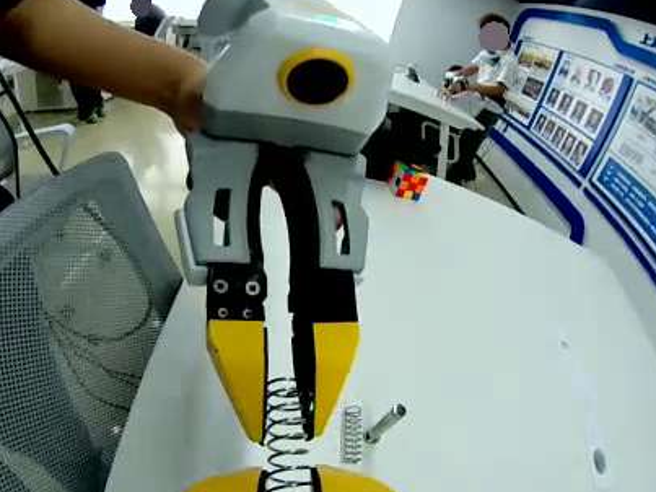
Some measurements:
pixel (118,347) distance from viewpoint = 28 centimeters
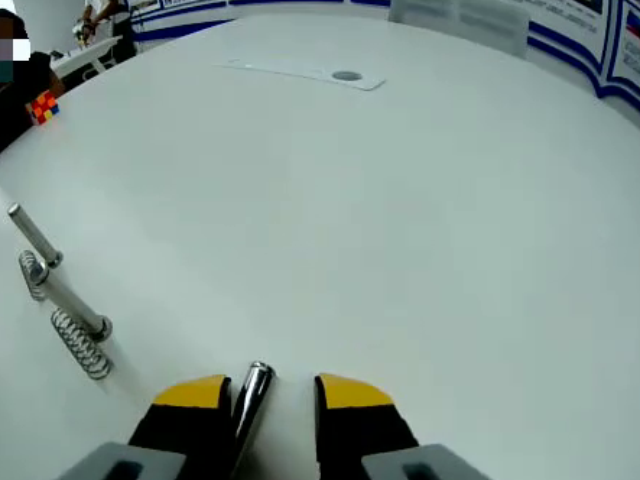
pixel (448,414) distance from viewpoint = 11 centimeters
